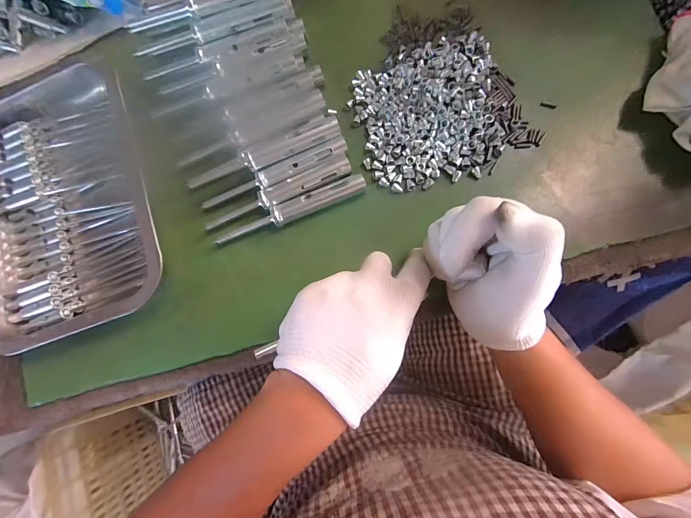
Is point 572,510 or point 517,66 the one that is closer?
point 572,510

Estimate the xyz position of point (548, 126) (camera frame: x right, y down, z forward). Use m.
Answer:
(0.175, -0.115, 0.281)

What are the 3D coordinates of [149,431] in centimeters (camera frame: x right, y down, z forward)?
(-50.9, 44.8, 84.3)

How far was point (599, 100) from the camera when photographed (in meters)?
0.282

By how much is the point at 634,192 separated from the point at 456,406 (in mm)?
263

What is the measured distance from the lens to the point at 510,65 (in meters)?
0.297

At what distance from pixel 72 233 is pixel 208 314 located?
0.580 ft

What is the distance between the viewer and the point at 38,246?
0.323 metres

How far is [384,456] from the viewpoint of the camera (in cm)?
27.9

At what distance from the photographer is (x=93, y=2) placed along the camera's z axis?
1.088ft

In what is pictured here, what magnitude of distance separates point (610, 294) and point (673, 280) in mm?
69

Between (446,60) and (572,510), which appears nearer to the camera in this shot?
(572,510)

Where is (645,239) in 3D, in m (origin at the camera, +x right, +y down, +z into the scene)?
(0.248, -0.016, 0.269)

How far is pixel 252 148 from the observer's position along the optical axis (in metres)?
0.291

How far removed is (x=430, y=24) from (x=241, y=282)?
0.986 ft

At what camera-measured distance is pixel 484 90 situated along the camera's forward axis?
289mm

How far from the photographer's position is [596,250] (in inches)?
10.60

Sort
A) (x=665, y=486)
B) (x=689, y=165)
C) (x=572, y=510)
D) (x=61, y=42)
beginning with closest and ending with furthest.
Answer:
(x=572, y=510) → (x=665, y=486) → (x=689, y=165) → (x=61, y=42)

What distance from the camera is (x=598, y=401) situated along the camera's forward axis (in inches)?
9.54

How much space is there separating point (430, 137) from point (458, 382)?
283mm

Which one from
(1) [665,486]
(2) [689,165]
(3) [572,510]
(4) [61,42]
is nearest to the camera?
(3) [572,510]

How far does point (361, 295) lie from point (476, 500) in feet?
0.466

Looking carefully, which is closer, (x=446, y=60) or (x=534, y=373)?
(x=534, y=373)
